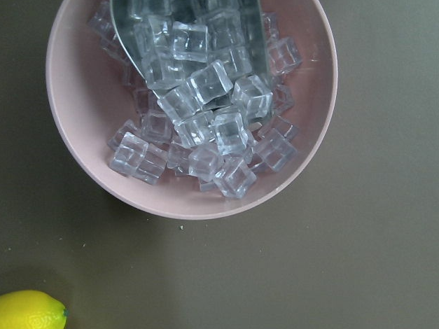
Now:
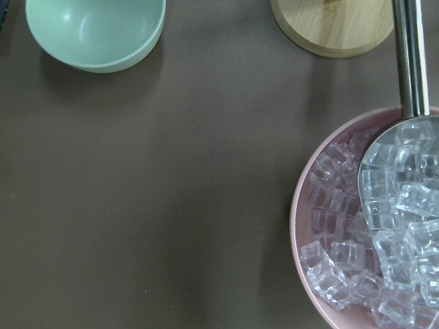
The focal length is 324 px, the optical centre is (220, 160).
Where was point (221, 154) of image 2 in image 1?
[26, 53]
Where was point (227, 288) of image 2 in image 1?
[70, 192]
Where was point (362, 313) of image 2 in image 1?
[187, 182]
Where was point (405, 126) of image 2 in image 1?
out of view
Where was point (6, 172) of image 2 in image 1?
out of view
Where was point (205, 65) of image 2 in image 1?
out of view
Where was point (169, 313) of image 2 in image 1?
[19, 230]
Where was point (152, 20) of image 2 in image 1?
out of view
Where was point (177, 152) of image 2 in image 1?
out of view
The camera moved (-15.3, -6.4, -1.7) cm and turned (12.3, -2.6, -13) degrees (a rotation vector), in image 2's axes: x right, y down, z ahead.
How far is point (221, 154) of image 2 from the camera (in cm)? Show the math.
Same point in image 1: (26, 53)
Lens distortion: small
With the camera's turn undone = (26, 53) rotated by (-12.3, 2.6, 13) degrees = (75, 92)
Shift in x = 75 - 221 = -146 px
Pixels from centre = 75 - 220 = -145 px
Depth = (focal length * move right - pixels from centre * move ahead) / shift = (324 * (-15.3) - (-145) * (-1.7)) / (-146) = (-4957.2 - 246.5) / (-146) = -5203.7 / (-146) = 35.6 cm
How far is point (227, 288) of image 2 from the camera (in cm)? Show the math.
Same point in image 1: (70, 192)
Lens distortion: small
With the camera's turn undone = (70, 192) rotated by (-12.3, 2.6, 13) degrees = (71, 229)
Shift in x = 71 - 227 = -156 px
Pixels from centre = 71 - 220 = -149 px
Depth = (focal length * move right - pixels from centre * move ahead) / shift = (324 * (-15.3) - (-149) * (-1.7)) / (-156) = (-4957.2 - 253.3) / (-156) = -5210.5 / (-156) = 33.4 cm
